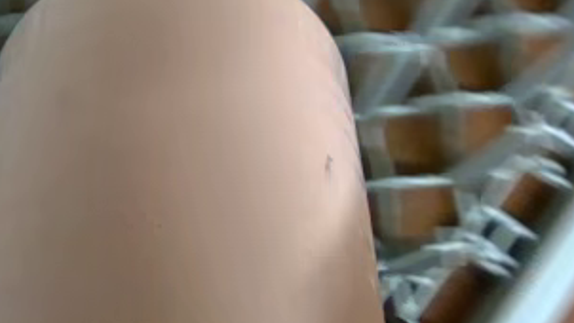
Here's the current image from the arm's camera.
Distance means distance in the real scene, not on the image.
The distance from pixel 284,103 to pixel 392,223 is 22.4 centimetres.
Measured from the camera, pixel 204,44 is 8.6 centimetres away.
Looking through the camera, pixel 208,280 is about 6.8 centimetres away.
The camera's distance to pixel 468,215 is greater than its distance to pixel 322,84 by 20.8 centimetres.
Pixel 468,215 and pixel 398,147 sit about 4.4 centimetres from each other.
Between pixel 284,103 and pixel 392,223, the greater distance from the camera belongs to pixel 392,223.
